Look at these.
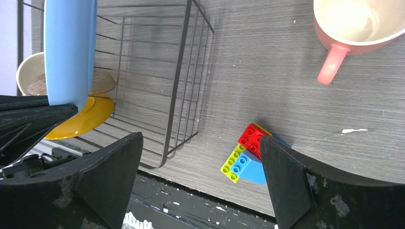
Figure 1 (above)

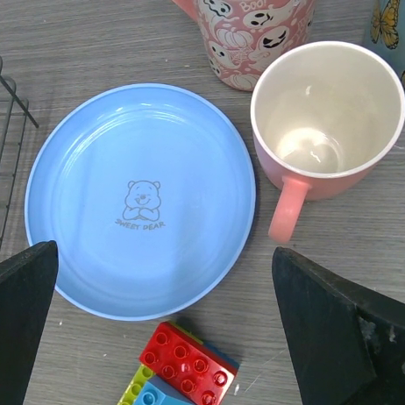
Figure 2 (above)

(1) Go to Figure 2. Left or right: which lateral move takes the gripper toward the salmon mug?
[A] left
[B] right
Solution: [B] right
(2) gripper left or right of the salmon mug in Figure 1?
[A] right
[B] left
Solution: [B] left
